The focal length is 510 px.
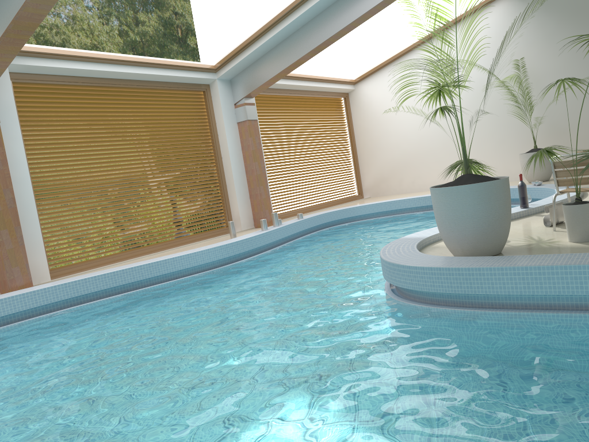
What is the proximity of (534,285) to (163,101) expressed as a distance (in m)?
7.82

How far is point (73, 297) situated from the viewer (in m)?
6.50

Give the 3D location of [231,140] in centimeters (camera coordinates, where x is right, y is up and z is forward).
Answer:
(-127, 161, 1025)

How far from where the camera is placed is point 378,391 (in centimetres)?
270

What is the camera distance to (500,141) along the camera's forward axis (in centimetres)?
1214

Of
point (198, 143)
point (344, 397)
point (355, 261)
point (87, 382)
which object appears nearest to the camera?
point (344, 397)

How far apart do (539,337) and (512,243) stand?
72.5 inches

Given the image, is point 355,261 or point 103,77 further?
point 103,77

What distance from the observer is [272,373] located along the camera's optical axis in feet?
10.5

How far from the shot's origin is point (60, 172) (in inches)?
313

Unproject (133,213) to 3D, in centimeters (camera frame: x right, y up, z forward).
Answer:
(-282, 14, 890)

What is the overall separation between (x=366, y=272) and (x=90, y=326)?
300 cm

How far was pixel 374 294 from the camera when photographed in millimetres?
4718

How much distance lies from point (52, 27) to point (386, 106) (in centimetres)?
1129

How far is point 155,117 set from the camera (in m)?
9.45

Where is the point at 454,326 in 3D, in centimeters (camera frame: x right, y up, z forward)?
(110, -73, 352)

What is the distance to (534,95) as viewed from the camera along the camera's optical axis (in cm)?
1153

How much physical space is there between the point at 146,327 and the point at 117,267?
250 cm

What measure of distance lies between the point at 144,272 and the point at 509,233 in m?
4.64

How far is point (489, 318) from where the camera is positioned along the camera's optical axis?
3.56 m

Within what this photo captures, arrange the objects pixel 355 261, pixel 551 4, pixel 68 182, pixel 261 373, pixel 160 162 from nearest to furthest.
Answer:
pixel 261 373, pixel 355 261, pixel 68 182, pixel 160 162, pixel 551 4

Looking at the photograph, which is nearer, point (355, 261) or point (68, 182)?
point (355, 261)
